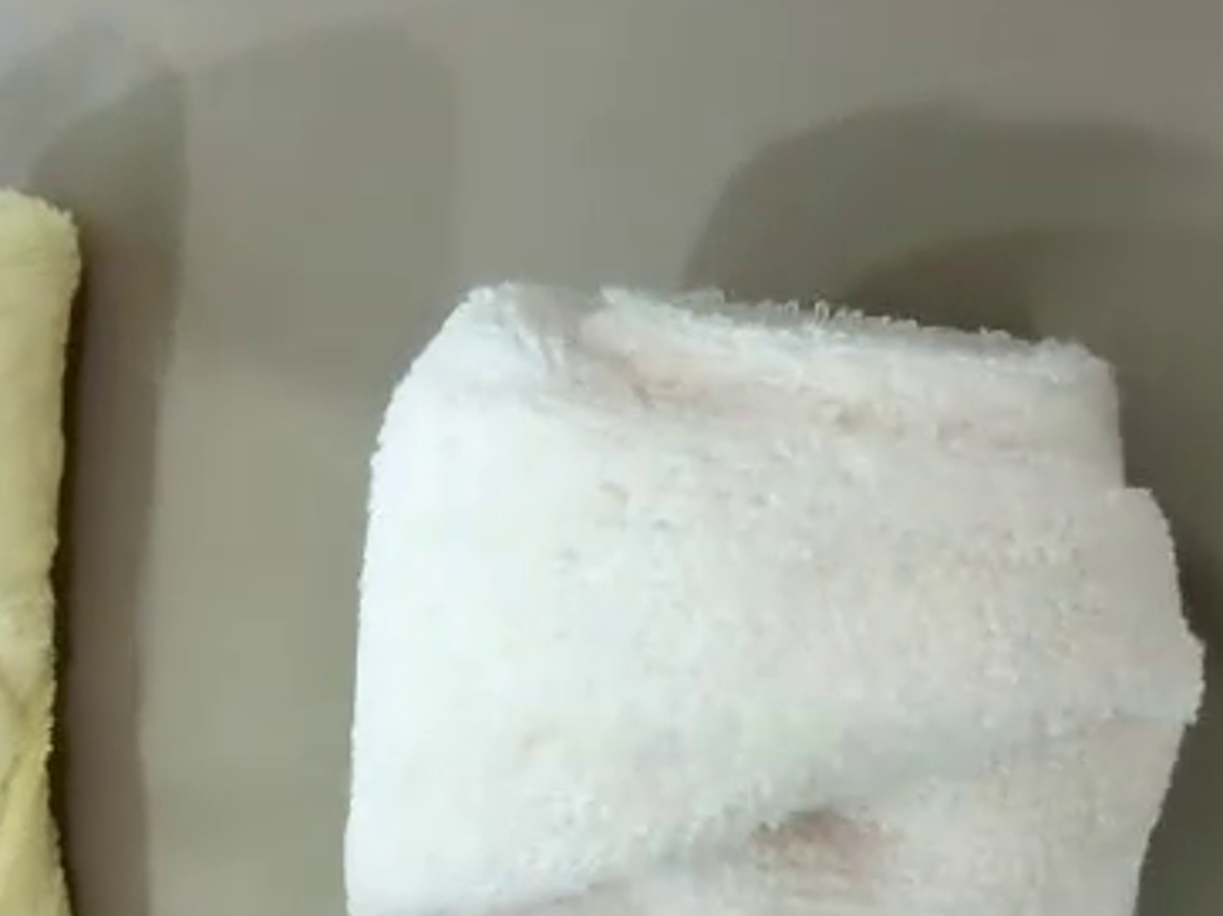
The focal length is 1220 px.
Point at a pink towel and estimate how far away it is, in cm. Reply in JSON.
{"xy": [769, 665], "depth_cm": 8.6}
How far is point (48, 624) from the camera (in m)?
0.208
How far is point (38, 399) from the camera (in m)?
0.186
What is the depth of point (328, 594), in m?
0.191
